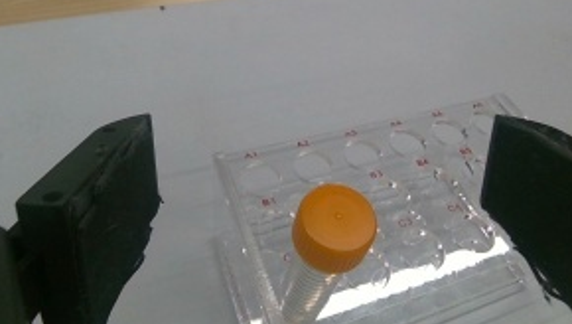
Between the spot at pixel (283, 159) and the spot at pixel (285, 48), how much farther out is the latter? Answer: Close to 15.5 cm.
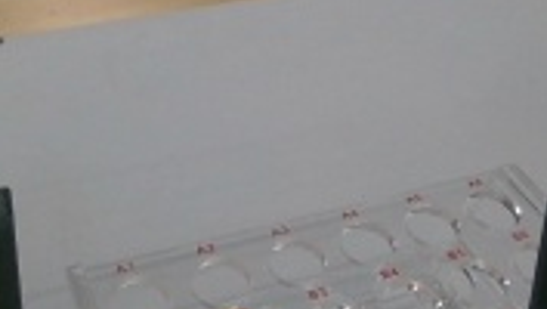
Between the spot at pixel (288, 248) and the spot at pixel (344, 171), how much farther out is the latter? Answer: Close to 13.2 cm.
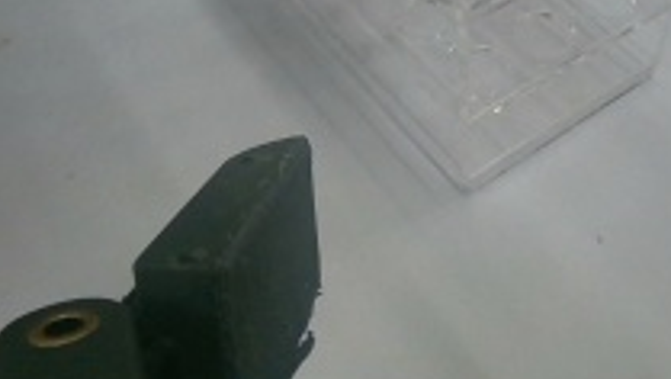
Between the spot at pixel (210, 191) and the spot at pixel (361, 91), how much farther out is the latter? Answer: Close to 14.5 cm.
